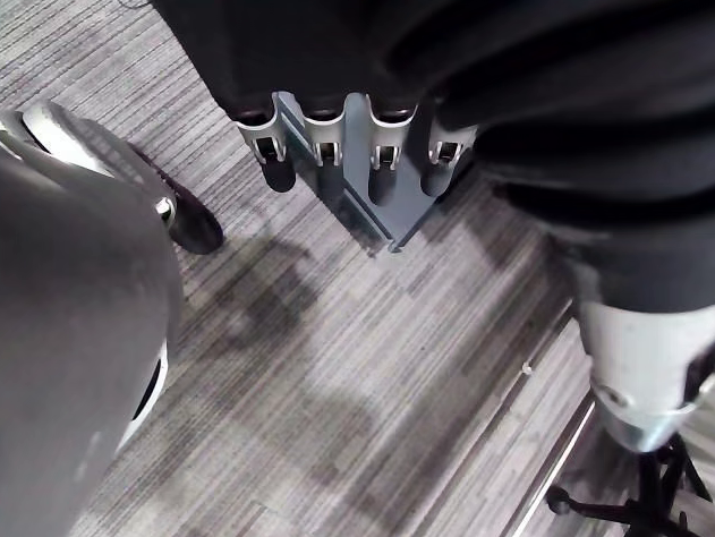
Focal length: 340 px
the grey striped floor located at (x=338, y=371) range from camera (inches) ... 24.3
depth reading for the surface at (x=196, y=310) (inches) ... 21.1
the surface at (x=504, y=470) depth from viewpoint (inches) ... 29.9
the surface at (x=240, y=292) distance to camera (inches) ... 22.0
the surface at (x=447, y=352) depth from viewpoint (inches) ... 27.3
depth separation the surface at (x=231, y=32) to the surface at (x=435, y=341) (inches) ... 24.2
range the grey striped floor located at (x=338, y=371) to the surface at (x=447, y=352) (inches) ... 9.1
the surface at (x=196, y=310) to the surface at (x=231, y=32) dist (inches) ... 20.8
